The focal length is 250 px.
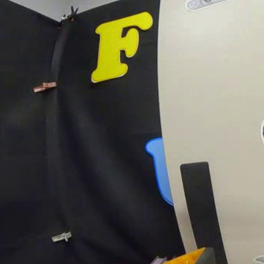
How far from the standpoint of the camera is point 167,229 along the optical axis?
828 millimetres

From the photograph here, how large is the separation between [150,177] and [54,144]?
1.362 ft

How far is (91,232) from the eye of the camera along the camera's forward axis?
36.55 inches

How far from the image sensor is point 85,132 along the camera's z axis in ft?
3.091

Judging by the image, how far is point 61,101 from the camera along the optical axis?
0.995 metres

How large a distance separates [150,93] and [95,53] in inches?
12.30

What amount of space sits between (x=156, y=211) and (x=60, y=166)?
1.371 feet

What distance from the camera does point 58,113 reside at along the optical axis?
993 millimetres

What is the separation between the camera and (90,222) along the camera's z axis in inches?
36.64

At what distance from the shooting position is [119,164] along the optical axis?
907 mm

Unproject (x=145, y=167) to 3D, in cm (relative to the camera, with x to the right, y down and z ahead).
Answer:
(4.2, 13.6, 86.8)

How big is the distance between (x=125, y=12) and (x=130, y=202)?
79.1 cm

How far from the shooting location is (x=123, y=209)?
891 mm

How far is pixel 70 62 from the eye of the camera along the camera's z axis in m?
0.996

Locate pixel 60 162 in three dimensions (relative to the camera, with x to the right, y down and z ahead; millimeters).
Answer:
(-293, 125, 972)

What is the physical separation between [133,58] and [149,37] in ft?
0.326

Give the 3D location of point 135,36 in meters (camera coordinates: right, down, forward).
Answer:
(-0.021, -0.387, 0.880)

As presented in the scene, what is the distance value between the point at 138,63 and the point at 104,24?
0.896ft
